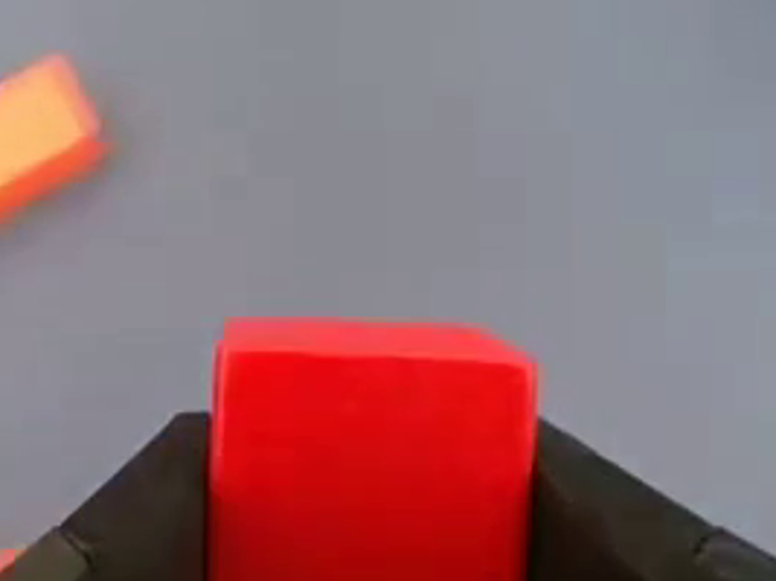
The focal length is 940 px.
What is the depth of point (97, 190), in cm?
26.3
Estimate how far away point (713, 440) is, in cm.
22.3
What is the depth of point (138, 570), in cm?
6.8
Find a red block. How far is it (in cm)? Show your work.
Position in the image: (373, 413)
Endpoints: (211, 492), (528, 505)
Apparent size = √((528 - 211)² + (505 - 492)²) = 317 px
Real size ≈ 2.9 cm
Depth = focal length × real size / apparent size = 940 × 2.9 / 317 = 8.6 cm
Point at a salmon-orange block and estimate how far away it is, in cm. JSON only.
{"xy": [10, 146], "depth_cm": 25.4}
